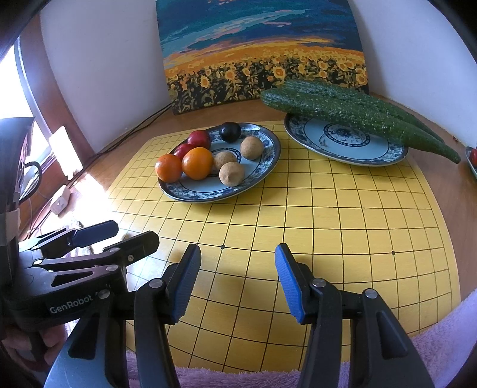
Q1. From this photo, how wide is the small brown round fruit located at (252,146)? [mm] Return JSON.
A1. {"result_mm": 25}

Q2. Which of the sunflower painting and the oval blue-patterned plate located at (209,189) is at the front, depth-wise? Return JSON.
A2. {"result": "oval blue-patterned plate"}

